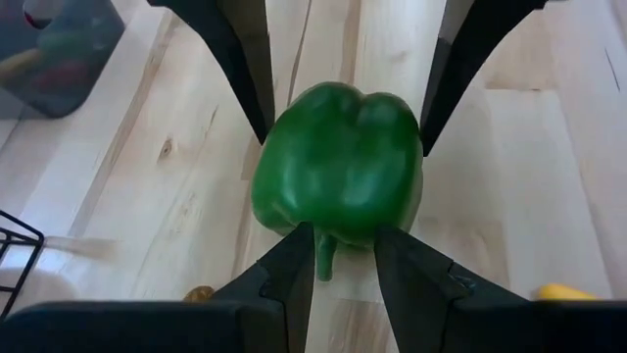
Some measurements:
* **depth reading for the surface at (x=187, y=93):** 25 centimeters
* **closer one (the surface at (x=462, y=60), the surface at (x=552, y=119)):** the surface at (x=462, y=60)
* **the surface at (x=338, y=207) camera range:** 12 centimeters
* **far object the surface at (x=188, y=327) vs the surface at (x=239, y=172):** the surface at (x=239, y=172)
